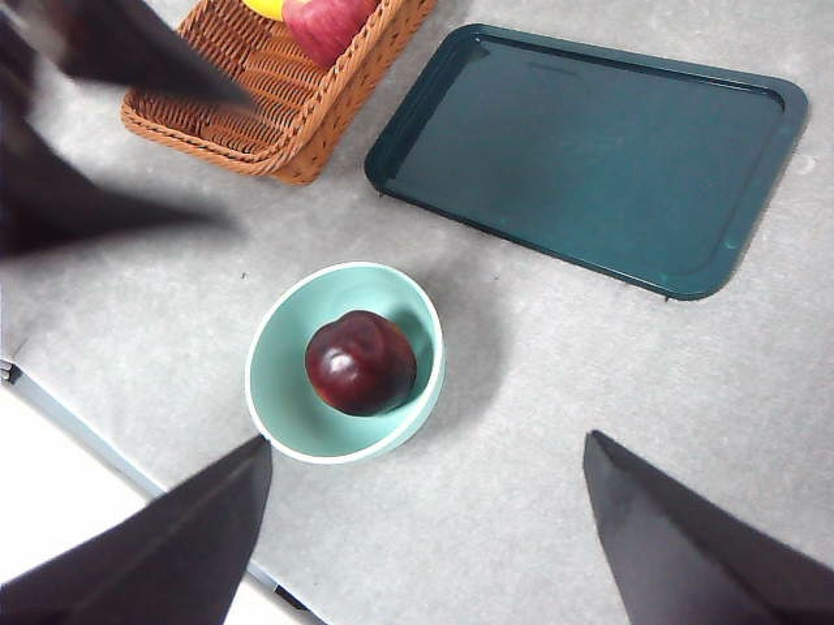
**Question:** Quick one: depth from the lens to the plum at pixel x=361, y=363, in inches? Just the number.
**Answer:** 12.1

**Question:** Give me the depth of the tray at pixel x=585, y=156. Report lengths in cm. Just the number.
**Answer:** 39.7

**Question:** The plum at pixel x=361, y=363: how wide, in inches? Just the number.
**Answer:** 2.3

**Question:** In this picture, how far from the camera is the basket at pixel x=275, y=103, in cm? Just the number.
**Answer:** 50.7

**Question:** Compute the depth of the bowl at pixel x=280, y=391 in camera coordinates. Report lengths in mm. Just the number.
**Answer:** 339

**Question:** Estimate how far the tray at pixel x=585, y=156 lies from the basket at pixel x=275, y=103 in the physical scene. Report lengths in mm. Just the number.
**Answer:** 272

